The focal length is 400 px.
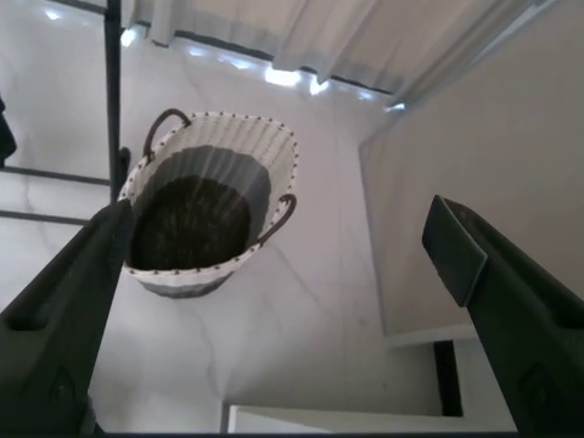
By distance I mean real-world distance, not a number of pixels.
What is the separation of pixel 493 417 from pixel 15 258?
1.427 metres

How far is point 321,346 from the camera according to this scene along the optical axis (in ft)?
4.222

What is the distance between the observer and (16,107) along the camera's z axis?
1155 mm

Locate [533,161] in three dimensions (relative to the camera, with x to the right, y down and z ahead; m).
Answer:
(0.602, -0.145, 1.053)

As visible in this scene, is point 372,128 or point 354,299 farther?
point 372,128

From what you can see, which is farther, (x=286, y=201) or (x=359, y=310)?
(x=359, y=310)

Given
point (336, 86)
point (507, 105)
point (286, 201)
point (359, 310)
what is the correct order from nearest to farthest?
point (286, 201)
point (507, 105)
point (359, 310)
point (336, 86)

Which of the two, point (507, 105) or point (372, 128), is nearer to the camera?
point (507, 105)

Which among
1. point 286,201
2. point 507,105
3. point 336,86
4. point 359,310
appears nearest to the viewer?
point 286,201

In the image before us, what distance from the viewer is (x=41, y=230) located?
106.9cm

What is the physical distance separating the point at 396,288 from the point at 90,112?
3.886ft

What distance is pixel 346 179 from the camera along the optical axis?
1.581m

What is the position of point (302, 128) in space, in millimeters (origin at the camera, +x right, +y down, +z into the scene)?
(37, -360, 1582)

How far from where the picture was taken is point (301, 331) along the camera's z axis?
1.278 m

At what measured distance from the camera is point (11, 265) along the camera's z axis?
1.006 metres

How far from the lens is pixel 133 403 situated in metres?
1.018

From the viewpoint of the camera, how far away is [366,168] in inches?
63.10

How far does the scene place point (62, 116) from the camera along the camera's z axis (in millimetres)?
1209

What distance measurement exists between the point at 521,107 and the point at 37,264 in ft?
4.538

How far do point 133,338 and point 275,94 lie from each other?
105.7 centimetres

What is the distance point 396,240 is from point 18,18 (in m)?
1.517

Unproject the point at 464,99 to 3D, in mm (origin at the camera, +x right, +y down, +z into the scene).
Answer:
(522, -367, 1264)

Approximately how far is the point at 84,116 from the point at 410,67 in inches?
51.26
